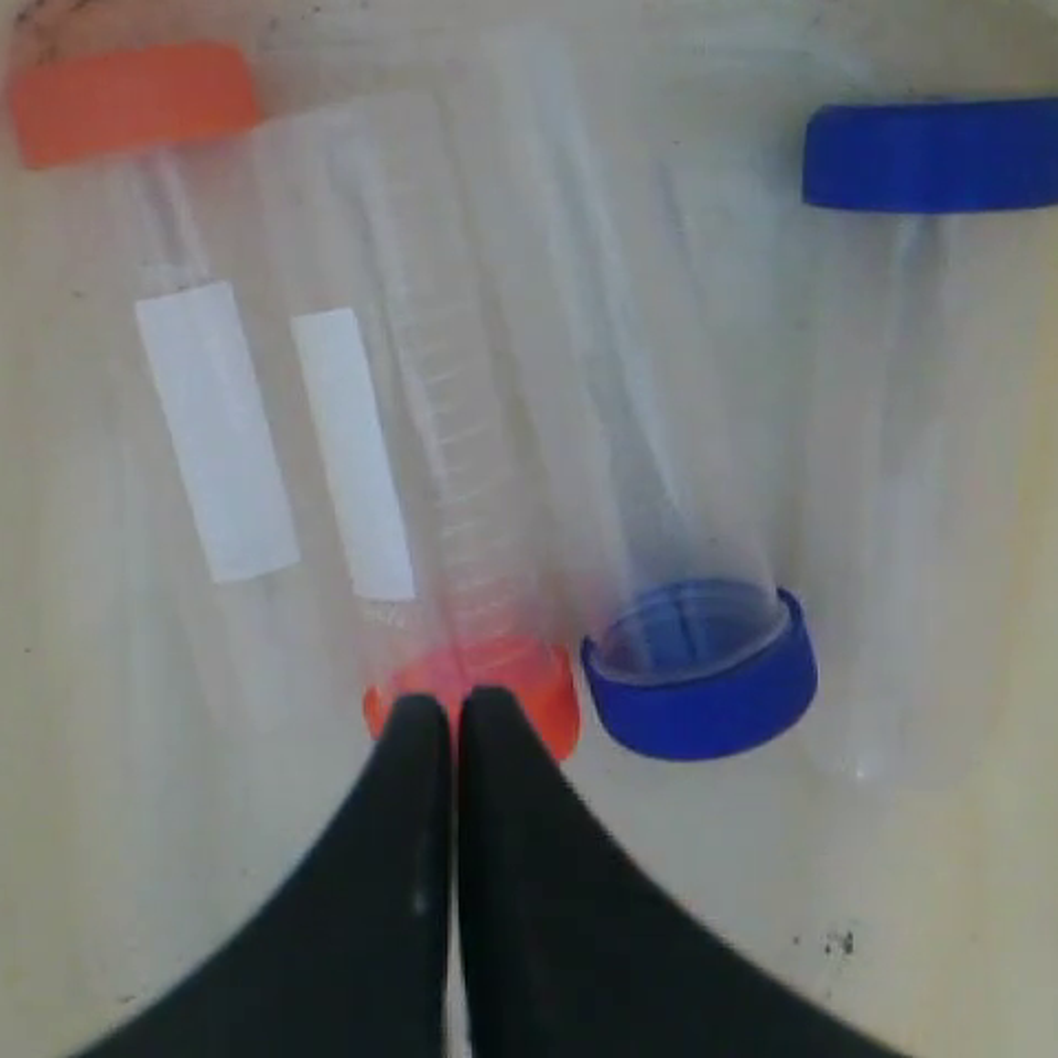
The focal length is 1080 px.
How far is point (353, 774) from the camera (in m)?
0.207
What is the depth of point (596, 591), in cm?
19.1
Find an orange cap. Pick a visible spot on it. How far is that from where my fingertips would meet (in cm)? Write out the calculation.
Where the fingertips would meet: at (445, 775), depth: about 12.0 cm
Orange cap: at (84, 109), depth: about 14.8 cm
Ahead = object depth - fingertip depth = 14.8 - 12.0 = 2.8 cm
Right of the fingertips: about -4.9 cm
Down from the fingertips: about -8.3 cm
Straight-line distance = sqrt(ahead^2 + right^2 + down^2) = sqrt(2.8^2 + (-4.9)^2 + (-8.3)^2) = 10.0 cm
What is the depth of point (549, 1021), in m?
0.062
